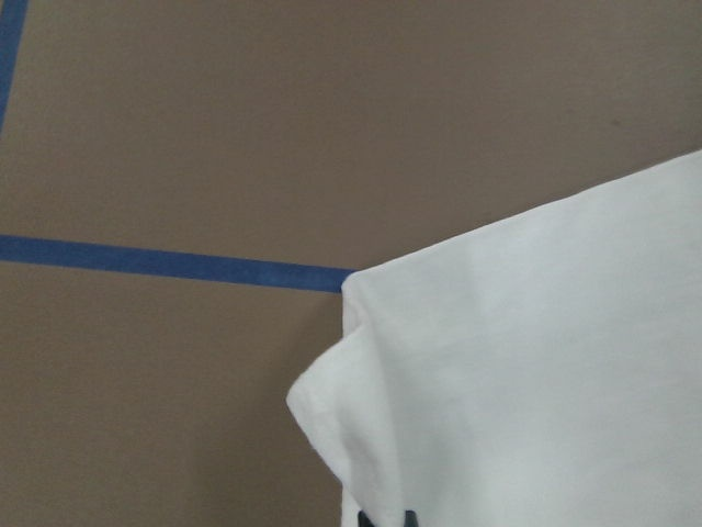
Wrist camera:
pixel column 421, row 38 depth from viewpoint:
9 in
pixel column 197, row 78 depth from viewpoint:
8 in
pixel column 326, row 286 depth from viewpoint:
8 in
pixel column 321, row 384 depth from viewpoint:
8 in
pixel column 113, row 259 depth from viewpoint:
8 in
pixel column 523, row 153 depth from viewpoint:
9 in
